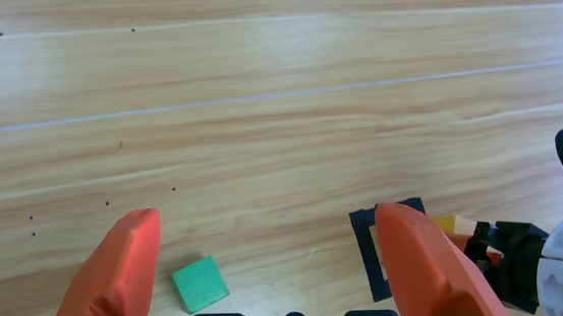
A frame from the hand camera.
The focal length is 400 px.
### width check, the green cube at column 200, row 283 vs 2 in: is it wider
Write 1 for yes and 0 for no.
0

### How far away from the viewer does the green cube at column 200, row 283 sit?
Approx. 14.3 in

